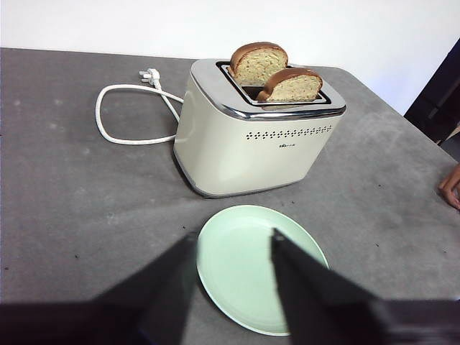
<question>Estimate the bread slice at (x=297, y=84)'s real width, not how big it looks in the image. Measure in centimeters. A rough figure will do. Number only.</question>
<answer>5</answer>
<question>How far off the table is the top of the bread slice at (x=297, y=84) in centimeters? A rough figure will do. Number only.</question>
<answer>23</answer>
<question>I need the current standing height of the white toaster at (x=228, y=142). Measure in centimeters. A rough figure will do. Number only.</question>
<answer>18</answer>
